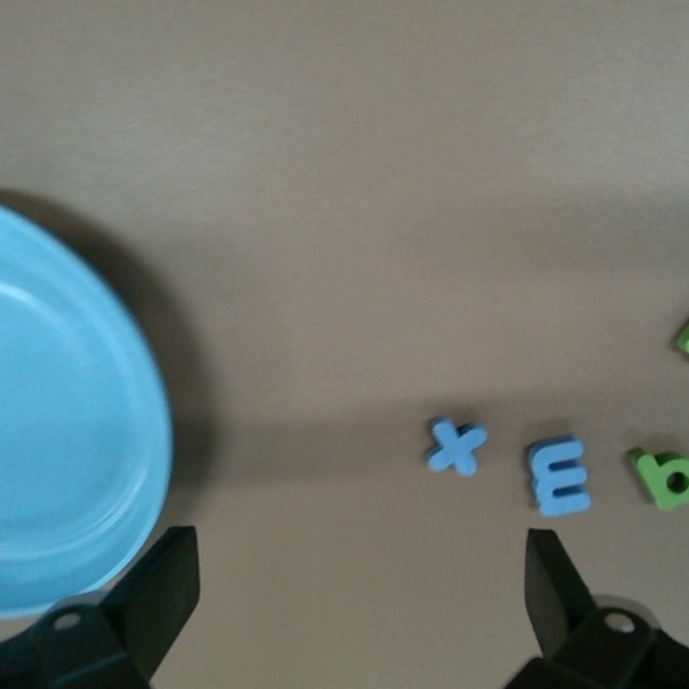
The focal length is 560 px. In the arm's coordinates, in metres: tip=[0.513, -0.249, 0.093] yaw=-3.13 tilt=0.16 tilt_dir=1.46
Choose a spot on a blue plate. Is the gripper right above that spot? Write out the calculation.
Blue plate: at (52, 427)
Going straight down, the gripper lands at: (378, 432)
Error right in the picture: about -0.152 m
Error up in the picture: about 0.007 m
Picture right, in the arm's axes = (cos(yaw), sin(yaw)) = (cos(-3.13), sin(-3.13)) = (-1.000, -0.012)
Picture up, in the arm's axes = (-sin(yaw), cos(yaw)) = (0.012, -1.000)
Move = error right * picture right + error up * picture up = -0.152 * (-1.000, -0.012) + 0.007 * (0.012, -1.000) = (0.152, -0.005) m
Target = tip + move = (0.513, -0.249) + (0.152, -0.005) = (0.665, -0.254) m
Length of the move = sqrt(0.152^2 + (-0.005)^2) = 0.152 m
Lined up (within 0.02 m)? 0.152 >= 0.02, so no
